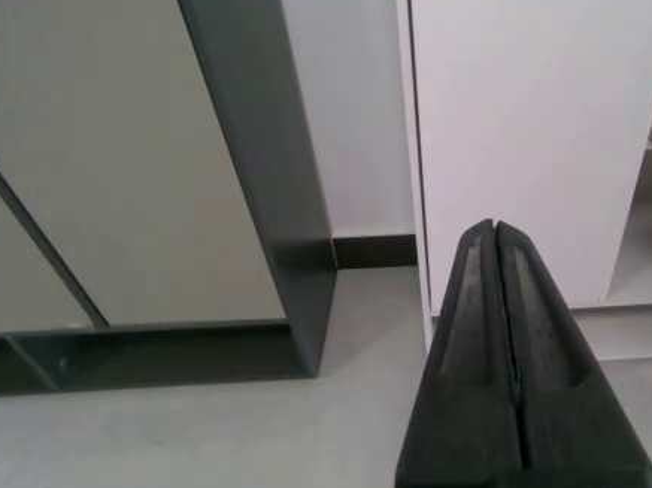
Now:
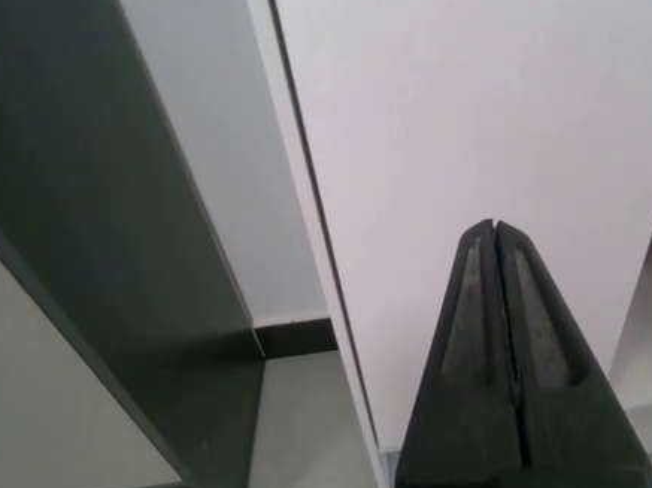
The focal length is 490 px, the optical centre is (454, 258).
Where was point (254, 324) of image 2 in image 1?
[332, 234]
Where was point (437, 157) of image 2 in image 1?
[496, 59]
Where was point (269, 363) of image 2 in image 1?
[340, 272]
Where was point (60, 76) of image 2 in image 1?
[244, 5]
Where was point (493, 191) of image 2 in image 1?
[532, 89]
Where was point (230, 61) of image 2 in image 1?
[343, 11]
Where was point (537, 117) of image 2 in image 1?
[565, 34]
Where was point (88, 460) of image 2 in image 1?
[226, 288]
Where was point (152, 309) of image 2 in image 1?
[278, 185]
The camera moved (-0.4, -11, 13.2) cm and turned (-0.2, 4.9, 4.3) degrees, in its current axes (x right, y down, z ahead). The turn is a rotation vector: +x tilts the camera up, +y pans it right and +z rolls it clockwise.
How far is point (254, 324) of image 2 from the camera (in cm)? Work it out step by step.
Same point in image 1: (332, 234)
Lens distortion: small
With the camera's turn undone = (332, 234) rotated by (0.2, -4.9, -4.3) degrees = (285, 243)
Parallax in y = 243 - 324 = -81 px
Pixels from centre = 243 - 258 = -15 px
Depth = (focal length × move down - pixels from centre × move ahead) / parallax = (490 × (-11) - (-15) × 13.2) / (-81) = (-5390 - (-198)) / (-81) = -5192 / (-81) = 64.1 cm
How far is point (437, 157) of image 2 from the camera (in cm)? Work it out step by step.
Same point in image 1: (496, 59)
Lens distortion: small
With the camera's turn undone = (496, 59) rotated by (0.2, -4.9, -4.3) degrees = (439, 56)
Parallax in y = 56 - 157 = -101 px
Pixels from centre = 56 - 258 = -202 px
Depth = (focal length × move down - pixels from centre × move ahead) / parallax = (490 × (-11) - (-202) × 13.2) / (-101) = (-5390 - (-2666.4)) / (-101) = -2723.6 / (-101) = 27.0 cm
